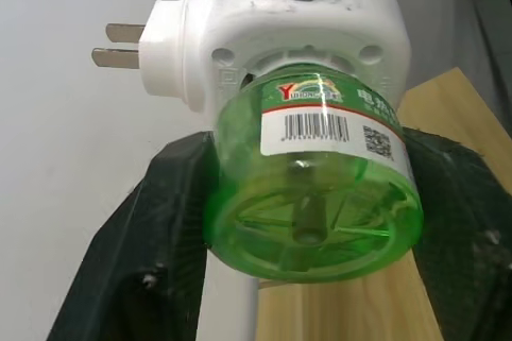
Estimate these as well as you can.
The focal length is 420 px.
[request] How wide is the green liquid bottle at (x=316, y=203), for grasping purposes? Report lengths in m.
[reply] Around 0.034 metres.
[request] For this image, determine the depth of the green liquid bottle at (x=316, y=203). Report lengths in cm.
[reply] Around 7.3 centimetres.
